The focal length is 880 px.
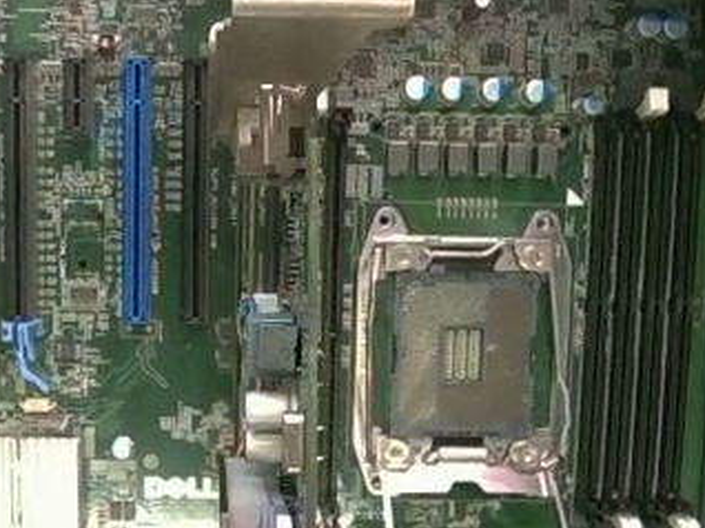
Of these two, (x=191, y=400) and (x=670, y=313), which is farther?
(x=670, y=313)

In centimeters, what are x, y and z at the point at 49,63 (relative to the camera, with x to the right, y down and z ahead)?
(-10.5, -7.0, 29.5)

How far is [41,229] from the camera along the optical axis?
0.296m

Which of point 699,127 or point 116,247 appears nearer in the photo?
point 116,247

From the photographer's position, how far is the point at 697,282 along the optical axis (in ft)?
1.091

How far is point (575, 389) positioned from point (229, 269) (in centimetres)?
13.2

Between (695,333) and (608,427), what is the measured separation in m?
0.045

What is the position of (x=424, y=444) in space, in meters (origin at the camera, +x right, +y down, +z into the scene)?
(0.025, 0.065, 0.317)

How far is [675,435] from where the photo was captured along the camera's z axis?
331 mm

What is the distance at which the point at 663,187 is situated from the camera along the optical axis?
326 millimetres

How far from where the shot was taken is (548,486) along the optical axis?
12.42 inches

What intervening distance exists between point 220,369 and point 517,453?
110 millimetres

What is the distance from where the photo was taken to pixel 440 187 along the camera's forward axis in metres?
0.317

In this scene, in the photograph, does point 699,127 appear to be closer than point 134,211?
No

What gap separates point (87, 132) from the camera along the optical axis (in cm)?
29.4

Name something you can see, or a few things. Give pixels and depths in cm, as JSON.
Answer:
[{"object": "open CPU socket", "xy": [464, 349], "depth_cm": 31.9}, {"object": "motherboard", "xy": [67, 384], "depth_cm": 29.9}, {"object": "finned heatsink", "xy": [16, 493], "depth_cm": 29.2}]

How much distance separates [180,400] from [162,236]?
2.32 inches

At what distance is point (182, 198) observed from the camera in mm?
299
